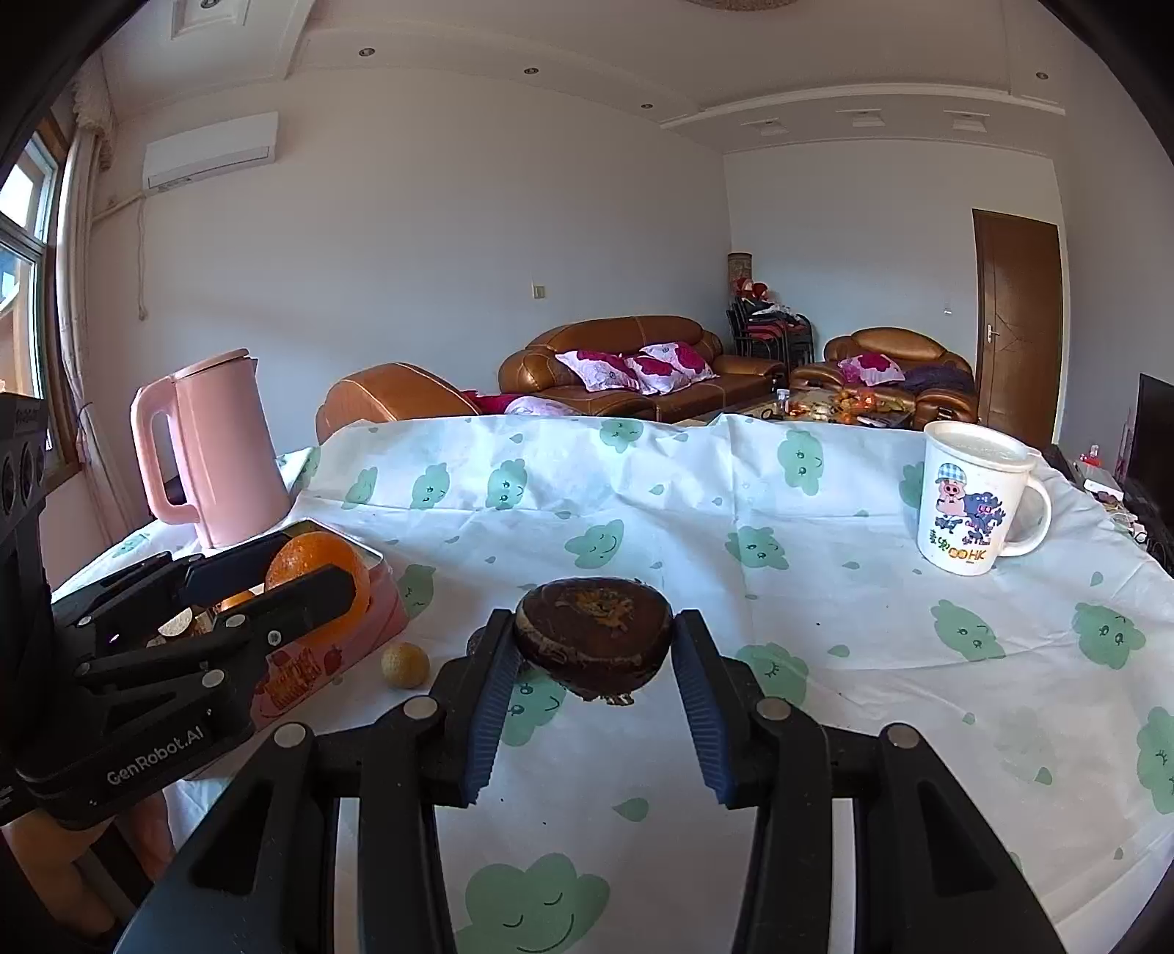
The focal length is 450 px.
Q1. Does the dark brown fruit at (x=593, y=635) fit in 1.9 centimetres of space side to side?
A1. Nope.

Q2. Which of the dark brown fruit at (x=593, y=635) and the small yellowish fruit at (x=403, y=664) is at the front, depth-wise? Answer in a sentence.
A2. Of the two, the dark brown fruit at (x=593, y=635) and the small yellowish fruit at (x=403, y=664), the one nearest the camera is the dark brown fruit.

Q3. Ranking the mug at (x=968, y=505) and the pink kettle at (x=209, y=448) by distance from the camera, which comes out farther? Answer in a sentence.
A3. Depth comparison of the mug at (x=968, y=505) and the pink kettle at (x=209, y=448): the farther is the pink kettle.

